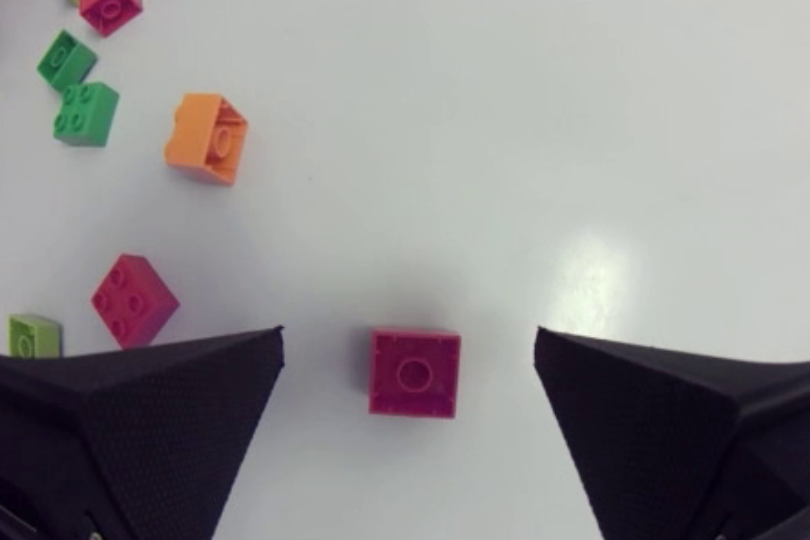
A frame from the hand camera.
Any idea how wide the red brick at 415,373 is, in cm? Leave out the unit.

3

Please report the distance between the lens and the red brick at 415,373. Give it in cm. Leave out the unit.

15

